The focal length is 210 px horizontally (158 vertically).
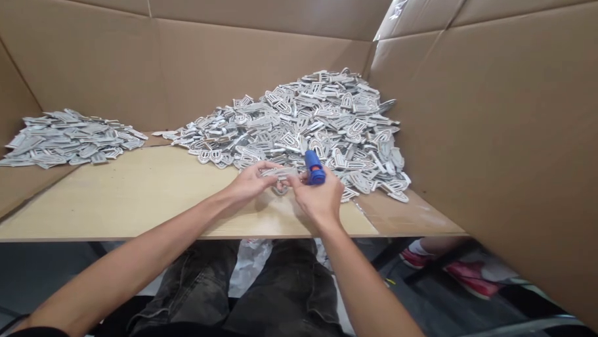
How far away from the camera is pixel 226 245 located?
46.3 cm

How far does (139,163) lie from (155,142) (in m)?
0.167

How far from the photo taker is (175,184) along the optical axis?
42.2cm

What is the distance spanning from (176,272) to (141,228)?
159 mm

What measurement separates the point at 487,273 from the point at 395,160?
1157mm

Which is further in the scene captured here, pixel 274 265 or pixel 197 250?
pixel 274 265

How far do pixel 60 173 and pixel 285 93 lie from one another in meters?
0.689

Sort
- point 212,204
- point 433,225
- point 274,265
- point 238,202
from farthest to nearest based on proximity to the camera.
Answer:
point 274,265 → point 433,225 → point 238,202 → point 212,204

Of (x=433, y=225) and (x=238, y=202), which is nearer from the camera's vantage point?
(x=238, y=202)

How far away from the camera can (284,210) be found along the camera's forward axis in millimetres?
431

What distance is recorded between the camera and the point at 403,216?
0.495m

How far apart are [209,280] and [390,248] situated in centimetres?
70.9

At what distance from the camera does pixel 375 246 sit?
1.361 metres

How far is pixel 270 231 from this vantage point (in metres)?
0.368

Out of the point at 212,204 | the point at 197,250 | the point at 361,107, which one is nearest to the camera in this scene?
the point at 212,204

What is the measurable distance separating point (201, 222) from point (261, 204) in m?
0.156

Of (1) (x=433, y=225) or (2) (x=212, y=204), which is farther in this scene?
(1) (x=433, y=225)

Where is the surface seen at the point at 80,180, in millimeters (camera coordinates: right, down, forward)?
(-482, 35, 366)

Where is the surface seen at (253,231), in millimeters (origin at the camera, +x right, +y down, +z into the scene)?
(-81, 149, 356)

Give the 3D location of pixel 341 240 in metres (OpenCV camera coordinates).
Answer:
(0.059, 0.143, 0.327)

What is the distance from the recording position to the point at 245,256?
94.5cm

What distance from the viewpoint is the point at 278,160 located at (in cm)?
59.2

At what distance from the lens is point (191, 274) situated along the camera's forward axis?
0.367 meters
